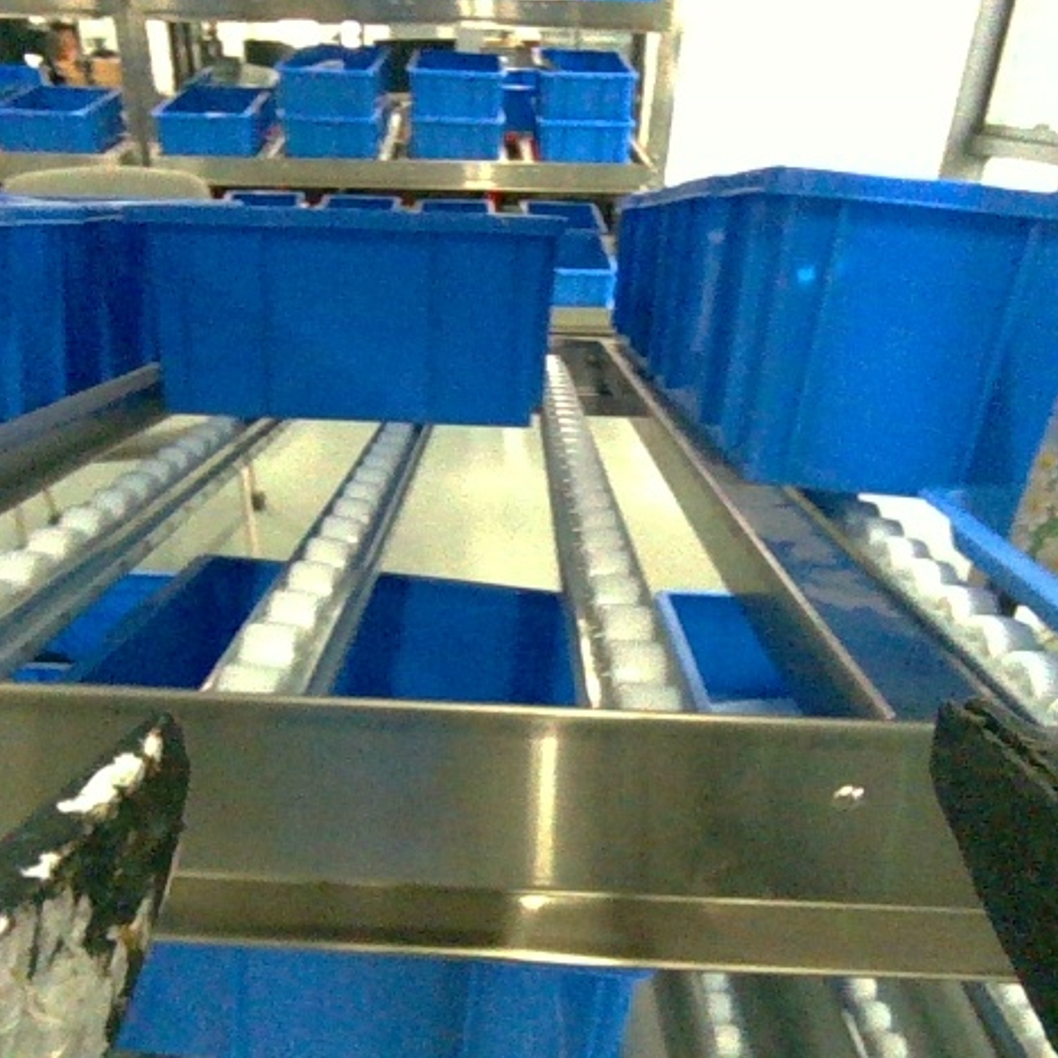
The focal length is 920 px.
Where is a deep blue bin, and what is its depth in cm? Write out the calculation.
Location: (446, 347)
Opposite edges: (150, 306), (546, 323)
Size in pixels = √((546 - 150)² + (323 - 306)²) = 396 px
Real size ≈ 32.3 cm
Depth = focal length × real size / size in pixels = 920 × 32.3 / 396 = 75.0 cm
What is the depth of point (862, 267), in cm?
47.8
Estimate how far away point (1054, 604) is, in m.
0.367
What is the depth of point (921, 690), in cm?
31.7
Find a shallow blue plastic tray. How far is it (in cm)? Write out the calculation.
Location: (862, 333)
Opposite edges: (886, 492), (910, 181)
Size in pixels = √((910 - 886)² + (492 - 181)²) = 312 px
Real size ≈ 16.8 cm
Depth = focal length × real size / size in pixels = 920 × 16.8 / 312 = 49.5 cm
